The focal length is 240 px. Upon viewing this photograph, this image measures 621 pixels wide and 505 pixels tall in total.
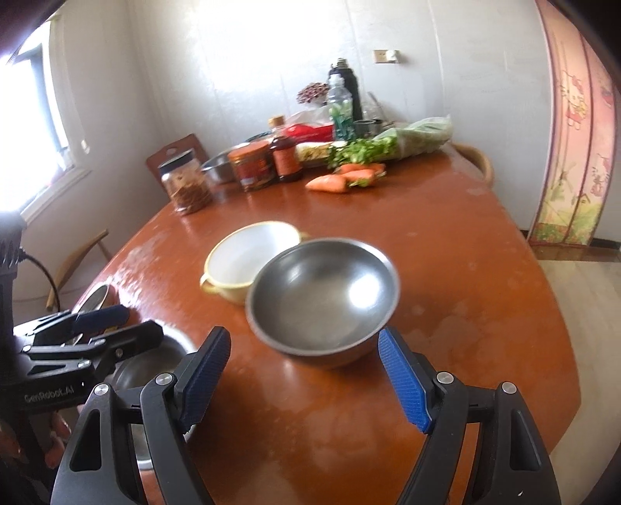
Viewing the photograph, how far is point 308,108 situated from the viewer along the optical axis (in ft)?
3.010

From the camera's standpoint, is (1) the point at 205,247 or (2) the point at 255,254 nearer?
(2) the point at 255,254

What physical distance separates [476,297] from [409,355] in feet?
0.597

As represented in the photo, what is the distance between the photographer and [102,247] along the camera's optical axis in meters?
0.822

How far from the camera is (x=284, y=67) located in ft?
2.867

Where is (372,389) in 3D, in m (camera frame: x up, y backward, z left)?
(-0.099, -0.168, -0.053)

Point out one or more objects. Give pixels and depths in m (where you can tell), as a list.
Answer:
- handle (209, 285)
- deep steel bowl (322, 301): 0.205 m

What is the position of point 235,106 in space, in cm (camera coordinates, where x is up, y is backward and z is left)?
(86.4, -105.6, 38.1)

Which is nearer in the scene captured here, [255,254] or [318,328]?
[318,328]

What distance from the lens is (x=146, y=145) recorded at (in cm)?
109.0

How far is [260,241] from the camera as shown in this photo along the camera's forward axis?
0.994ft

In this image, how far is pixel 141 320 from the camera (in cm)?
27.8

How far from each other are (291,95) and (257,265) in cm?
108.4

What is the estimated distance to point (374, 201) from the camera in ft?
1.245

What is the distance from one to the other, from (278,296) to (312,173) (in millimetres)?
403

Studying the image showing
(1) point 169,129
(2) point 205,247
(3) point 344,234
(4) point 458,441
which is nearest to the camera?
(4) point 458,441

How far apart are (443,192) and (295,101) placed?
979 mm

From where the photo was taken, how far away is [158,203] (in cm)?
126.4
